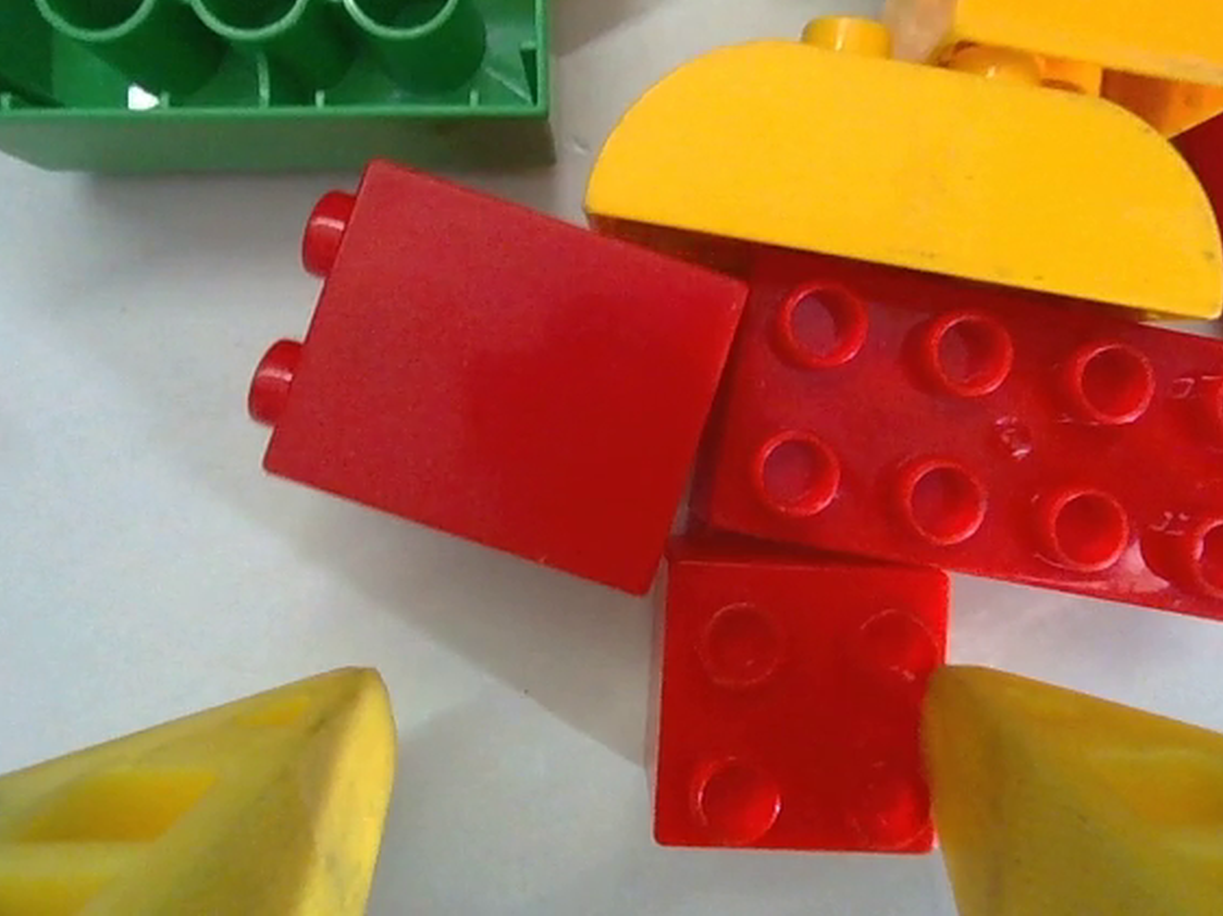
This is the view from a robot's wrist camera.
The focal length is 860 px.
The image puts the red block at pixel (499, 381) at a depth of 0.081 meters.
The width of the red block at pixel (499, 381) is 0.038 meters.
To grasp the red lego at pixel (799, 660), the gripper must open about 0.029 meters.
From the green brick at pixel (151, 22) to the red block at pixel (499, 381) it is 0.055 meters.
